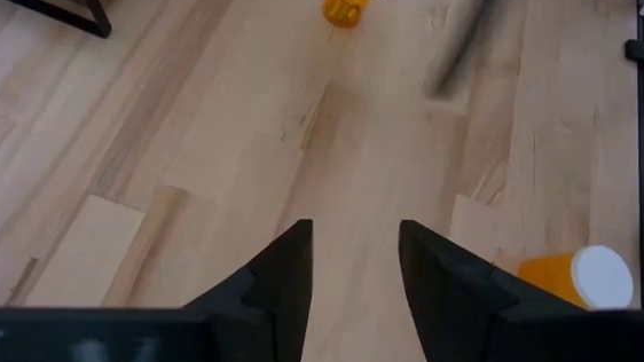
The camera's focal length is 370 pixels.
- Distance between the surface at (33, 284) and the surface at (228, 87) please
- 196 millimetres.
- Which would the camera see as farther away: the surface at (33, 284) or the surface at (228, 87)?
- The surface at (228, 87).
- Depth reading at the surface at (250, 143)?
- 303 millimetres.
